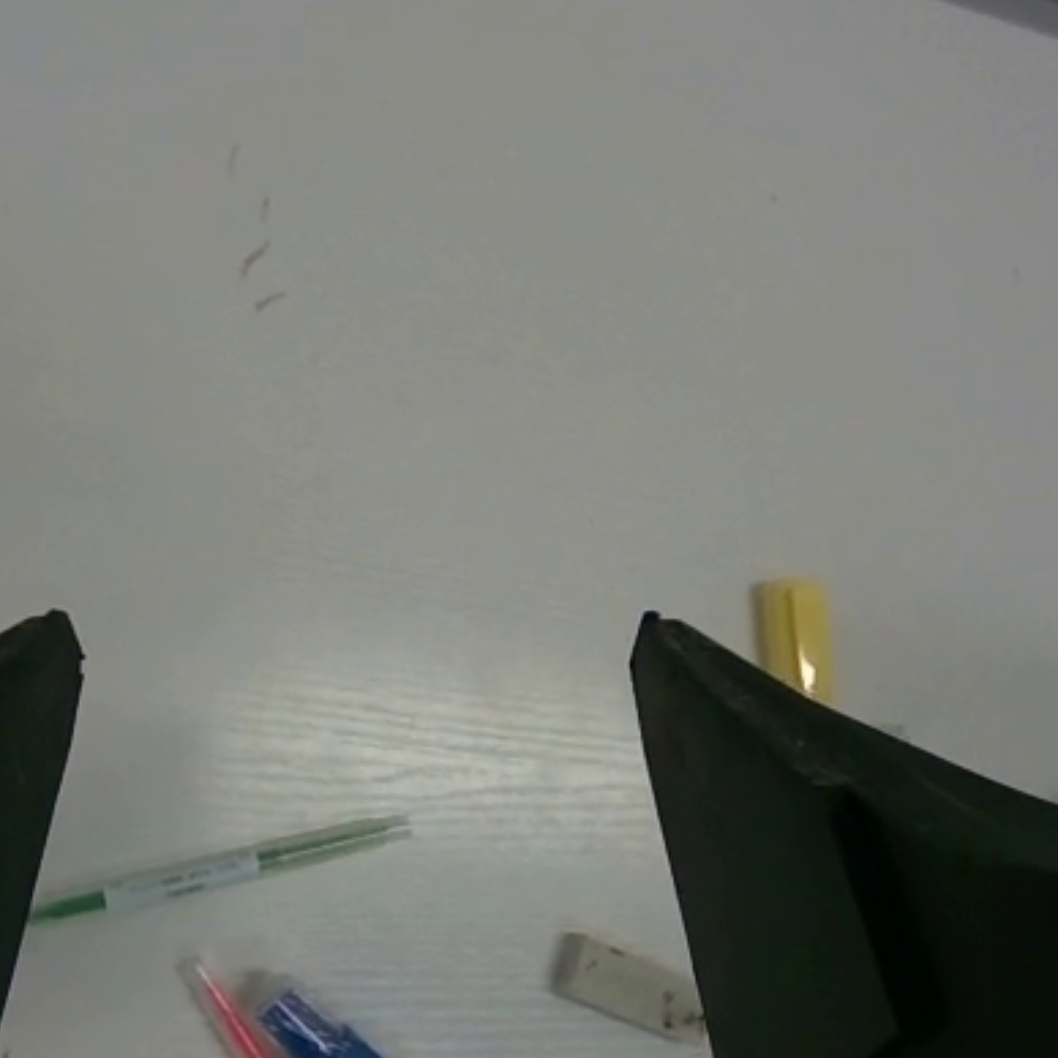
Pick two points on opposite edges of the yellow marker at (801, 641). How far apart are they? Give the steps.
True size ≈ 2.6 cm
Opposite edges: (762, 644), (830, 639)
Apparent size = √((830 - 762)² + (644 - 639)²) = 68 px
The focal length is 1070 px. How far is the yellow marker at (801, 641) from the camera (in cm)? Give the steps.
Depth = focal length · true size / apparent size = 1070 · 2.6 / 68 = 40.9 cm
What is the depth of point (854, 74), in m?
0.502
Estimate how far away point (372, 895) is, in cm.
35.4
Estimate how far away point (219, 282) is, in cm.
38.8
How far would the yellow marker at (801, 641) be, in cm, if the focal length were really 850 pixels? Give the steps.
Depth = focal length · true size / apparent size = 850 · 2.6 / 68 = 32.5 cm
